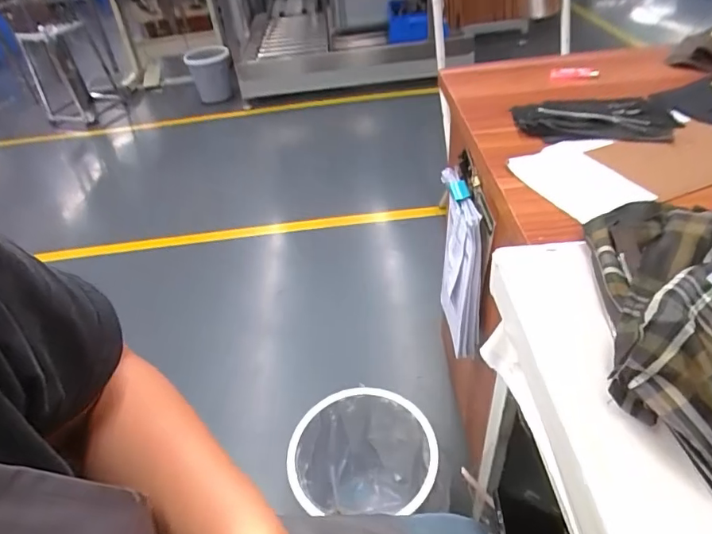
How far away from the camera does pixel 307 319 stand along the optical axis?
2.06m

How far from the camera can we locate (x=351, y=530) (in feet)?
1.76

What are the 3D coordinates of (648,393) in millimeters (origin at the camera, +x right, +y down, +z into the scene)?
(208, 90, 346)

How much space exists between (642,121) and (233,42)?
7.943 ft

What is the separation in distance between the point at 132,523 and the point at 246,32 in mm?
2823

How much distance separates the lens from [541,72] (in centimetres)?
87.8

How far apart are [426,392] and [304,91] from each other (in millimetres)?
1911

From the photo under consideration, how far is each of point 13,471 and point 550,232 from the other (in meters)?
0.52

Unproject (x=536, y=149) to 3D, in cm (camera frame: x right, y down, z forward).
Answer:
(25.9, -16.8, 69.6)

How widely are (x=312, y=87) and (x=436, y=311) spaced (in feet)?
5.12

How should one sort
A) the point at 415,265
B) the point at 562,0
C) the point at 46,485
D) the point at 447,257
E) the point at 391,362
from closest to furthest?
the point at 46,485
the point at 447,257
the point at 562,0
the point at 415,265
the point at 391,362

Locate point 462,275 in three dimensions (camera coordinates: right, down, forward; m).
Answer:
(0.186, 0.015, 0.845)

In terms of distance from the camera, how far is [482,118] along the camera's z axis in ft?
2.53

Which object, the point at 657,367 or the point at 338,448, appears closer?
the point at 657,367

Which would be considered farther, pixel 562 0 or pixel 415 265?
pixel 415 265

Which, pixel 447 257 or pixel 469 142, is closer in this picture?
pixel 469 142

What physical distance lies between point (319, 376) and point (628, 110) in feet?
5.40

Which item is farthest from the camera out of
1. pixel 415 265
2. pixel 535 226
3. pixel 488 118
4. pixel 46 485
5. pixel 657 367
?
pixel 415 265

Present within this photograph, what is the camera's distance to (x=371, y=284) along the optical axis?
1.86 m

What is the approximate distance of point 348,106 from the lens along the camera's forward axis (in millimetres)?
2614

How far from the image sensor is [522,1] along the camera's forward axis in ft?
4.70

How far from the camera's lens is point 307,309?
6.710ft

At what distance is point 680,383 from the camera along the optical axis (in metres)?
0.34
